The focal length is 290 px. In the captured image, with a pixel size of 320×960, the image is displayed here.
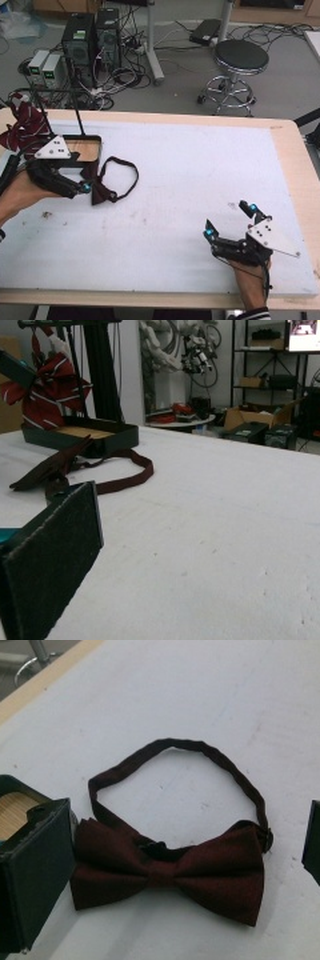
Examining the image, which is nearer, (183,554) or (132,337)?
(183,554)

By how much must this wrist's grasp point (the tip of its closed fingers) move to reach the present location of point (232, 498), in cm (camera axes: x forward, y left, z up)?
(18.8, -5.0, -1.3)

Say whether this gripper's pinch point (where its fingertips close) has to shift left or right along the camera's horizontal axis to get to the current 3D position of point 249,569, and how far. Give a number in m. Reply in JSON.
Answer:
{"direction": "right", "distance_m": 0.036}

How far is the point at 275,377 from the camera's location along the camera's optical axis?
8.901ft

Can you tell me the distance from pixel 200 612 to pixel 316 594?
7.5 cm

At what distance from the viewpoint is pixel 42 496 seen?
0.332 m

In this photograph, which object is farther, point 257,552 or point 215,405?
point 215,405

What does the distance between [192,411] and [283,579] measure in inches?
114.70

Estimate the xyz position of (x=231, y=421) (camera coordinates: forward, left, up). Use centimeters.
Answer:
(264.8, -67.1, 54.4)

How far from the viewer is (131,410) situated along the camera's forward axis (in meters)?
2.542

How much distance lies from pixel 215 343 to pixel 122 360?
4.450 feet

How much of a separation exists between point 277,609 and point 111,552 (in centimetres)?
12.8

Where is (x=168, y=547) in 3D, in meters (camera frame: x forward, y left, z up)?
(0.230, -0.008, -0.053)

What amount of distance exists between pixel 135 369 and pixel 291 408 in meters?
1.417

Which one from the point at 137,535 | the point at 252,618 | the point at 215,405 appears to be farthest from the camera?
the point at 215,405

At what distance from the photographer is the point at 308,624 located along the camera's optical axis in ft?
0.496

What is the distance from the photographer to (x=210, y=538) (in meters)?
0.237

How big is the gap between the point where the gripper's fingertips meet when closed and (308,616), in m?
0.105

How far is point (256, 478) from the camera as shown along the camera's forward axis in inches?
13.44

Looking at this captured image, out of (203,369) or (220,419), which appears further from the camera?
(220,419)

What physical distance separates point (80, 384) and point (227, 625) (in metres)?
0.491

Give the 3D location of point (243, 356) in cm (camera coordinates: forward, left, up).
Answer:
(307.5, -91.7, 136.0)

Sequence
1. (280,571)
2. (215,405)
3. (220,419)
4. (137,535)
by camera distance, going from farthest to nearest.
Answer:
(215,405), (220,419), (137,535), (280,571)

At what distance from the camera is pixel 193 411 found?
3.018 metres

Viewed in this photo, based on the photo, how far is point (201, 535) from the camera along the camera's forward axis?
0.789 ft

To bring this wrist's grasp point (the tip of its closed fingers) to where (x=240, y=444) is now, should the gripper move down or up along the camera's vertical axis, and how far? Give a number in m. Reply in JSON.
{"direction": "up", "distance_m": 0.065}

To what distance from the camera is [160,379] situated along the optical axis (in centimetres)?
301.0
